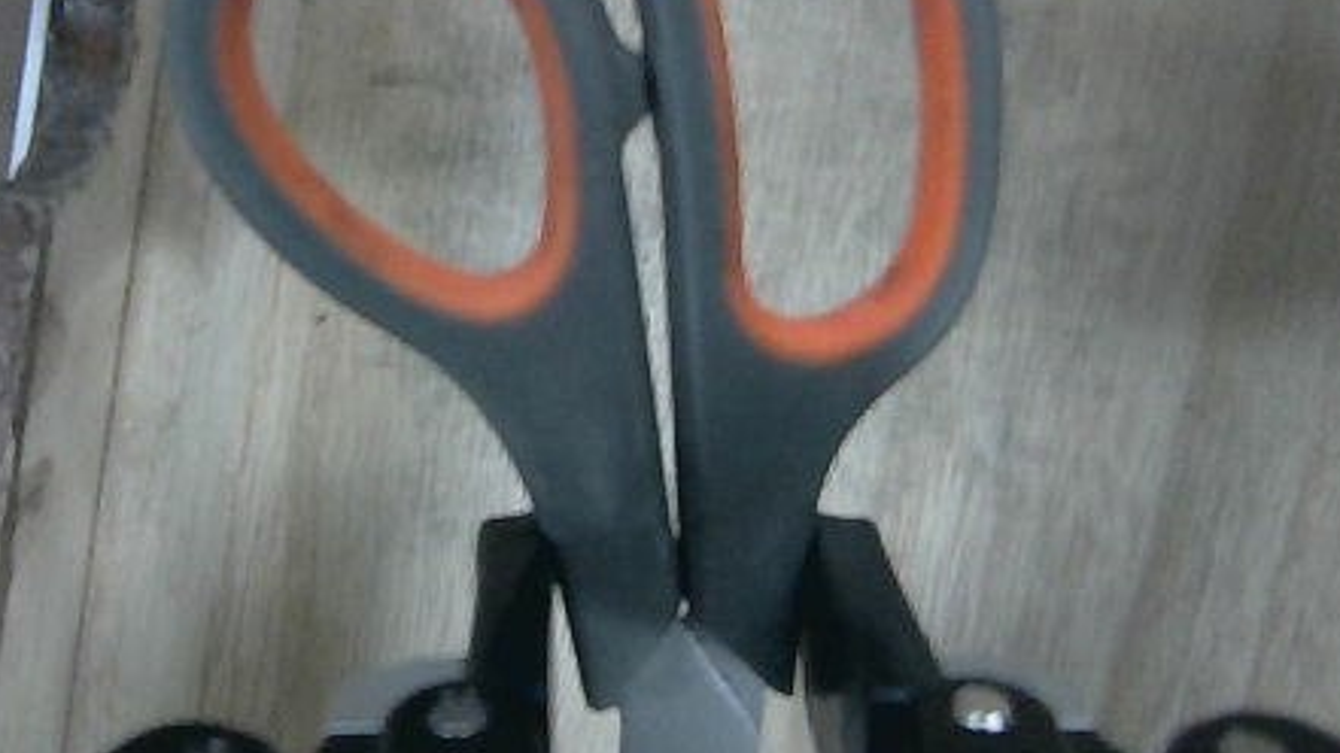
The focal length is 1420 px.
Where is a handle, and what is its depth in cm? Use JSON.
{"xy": [773, 387], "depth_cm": 14.3}
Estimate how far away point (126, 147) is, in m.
0.195
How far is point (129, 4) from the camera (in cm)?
19.1
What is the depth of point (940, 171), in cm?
14.4
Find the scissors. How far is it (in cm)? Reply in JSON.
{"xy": [685, 620], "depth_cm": 15.1}
